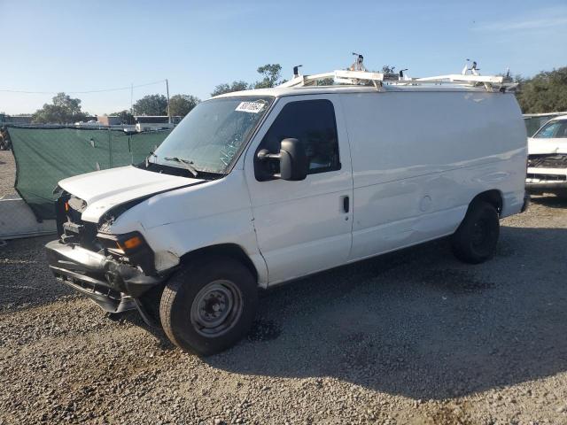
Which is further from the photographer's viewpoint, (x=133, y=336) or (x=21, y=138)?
(x=21, y=138)

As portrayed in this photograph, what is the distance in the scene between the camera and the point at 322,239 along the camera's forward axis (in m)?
4.27

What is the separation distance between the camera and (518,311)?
4465mm

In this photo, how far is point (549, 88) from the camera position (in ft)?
114

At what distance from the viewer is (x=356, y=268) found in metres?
5.80

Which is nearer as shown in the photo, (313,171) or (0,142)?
(313,171)

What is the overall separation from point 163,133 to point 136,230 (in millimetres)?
6453

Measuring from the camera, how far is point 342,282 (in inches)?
210

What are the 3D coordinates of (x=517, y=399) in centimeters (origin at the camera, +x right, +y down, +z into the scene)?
(163, 130, 314)

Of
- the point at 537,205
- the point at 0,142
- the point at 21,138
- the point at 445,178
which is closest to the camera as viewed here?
the point at 445,178

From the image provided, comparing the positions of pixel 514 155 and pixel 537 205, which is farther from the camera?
pixel 537 205

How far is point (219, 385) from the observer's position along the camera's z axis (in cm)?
339

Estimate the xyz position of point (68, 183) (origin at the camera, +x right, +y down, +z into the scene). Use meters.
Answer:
(-2.07, -0.28, 4.36)

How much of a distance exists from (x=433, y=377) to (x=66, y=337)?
10.6 ft

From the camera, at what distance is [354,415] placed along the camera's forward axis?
9.96 feet

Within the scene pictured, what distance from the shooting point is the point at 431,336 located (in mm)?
4027

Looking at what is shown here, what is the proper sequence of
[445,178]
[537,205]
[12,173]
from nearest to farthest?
[445,178] → [537,205] → [12,173]

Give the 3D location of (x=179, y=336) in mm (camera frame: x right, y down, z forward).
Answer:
(-820, 973, 3562)

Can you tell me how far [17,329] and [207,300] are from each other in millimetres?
2059

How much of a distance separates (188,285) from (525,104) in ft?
130

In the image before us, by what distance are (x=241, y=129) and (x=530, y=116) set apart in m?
15.6

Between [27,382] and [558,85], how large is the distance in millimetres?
40201

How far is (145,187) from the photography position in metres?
3.67
